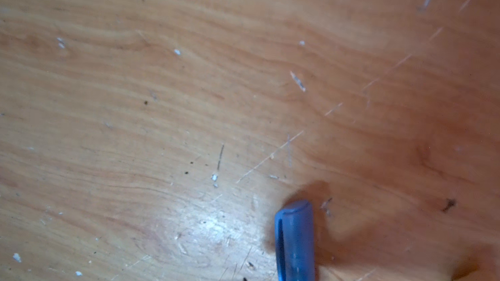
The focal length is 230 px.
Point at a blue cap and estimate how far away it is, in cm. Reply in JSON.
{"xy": [297, 245], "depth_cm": 9.3}
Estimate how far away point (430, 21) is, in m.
0.073
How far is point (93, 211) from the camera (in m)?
0.127
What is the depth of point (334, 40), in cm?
8.0
